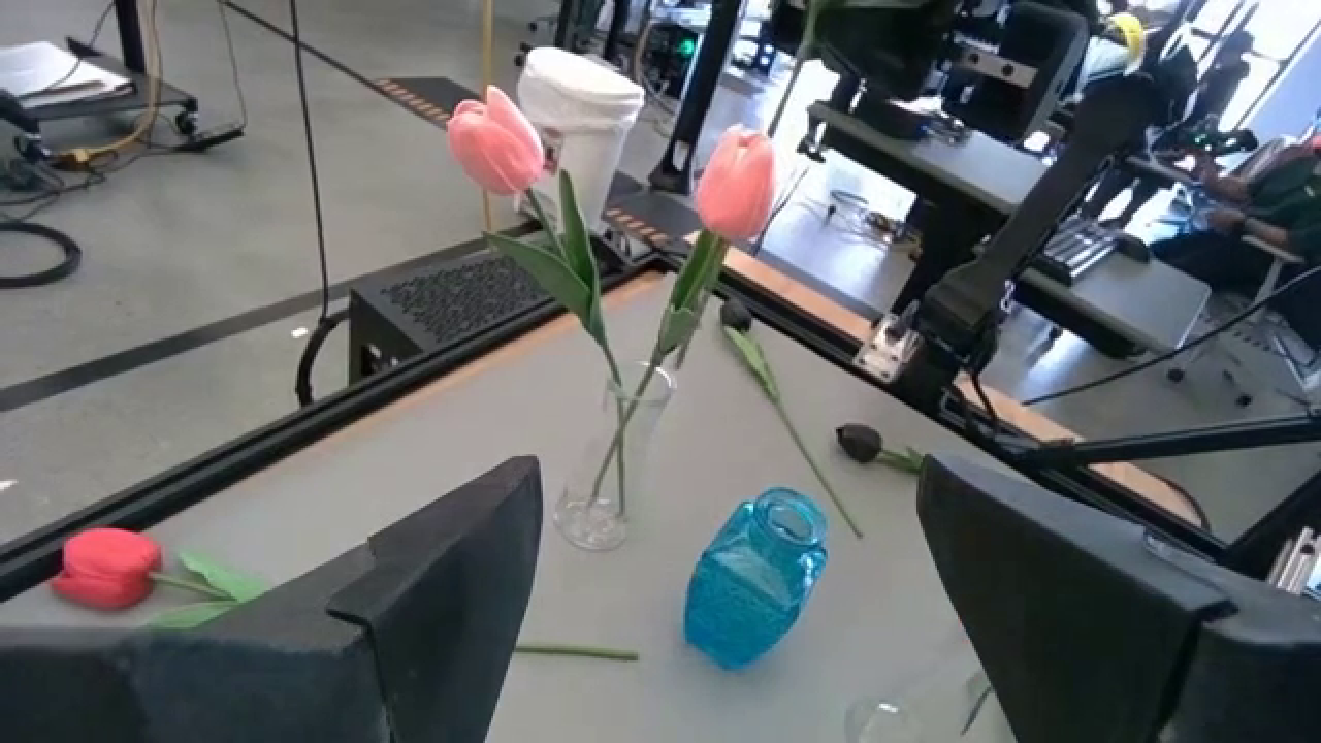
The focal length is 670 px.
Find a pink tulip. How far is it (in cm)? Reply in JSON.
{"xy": [492, 135], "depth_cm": 27.7}
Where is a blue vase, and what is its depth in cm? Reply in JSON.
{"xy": [764, 558], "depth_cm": 39.2}
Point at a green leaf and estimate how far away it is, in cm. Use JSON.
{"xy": [221, 578], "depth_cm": 38.2}
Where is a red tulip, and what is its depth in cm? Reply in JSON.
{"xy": [112, 556], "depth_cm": 36.1}
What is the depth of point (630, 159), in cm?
355.6
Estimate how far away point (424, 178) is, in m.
2.718
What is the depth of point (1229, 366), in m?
3.668
